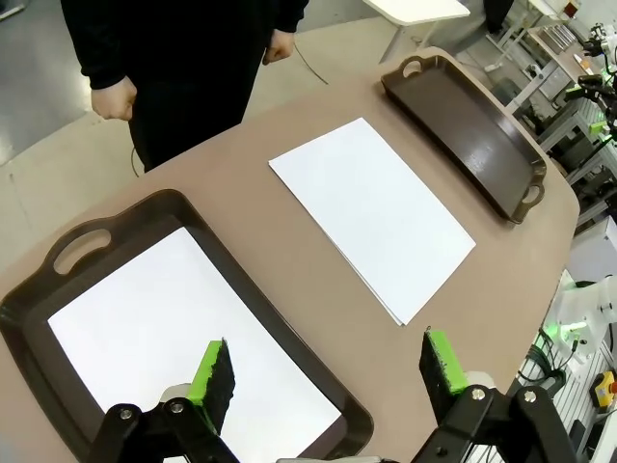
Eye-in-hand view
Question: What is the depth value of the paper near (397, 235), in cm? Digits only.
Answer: 50.6

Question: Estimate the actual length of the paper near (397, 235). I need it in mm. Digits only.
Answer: 297

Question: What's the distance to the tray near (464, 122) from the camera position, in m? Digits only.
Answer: 0.676

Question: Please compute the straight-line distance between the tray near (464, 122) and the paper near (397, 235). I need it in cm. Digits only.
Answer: 36.1

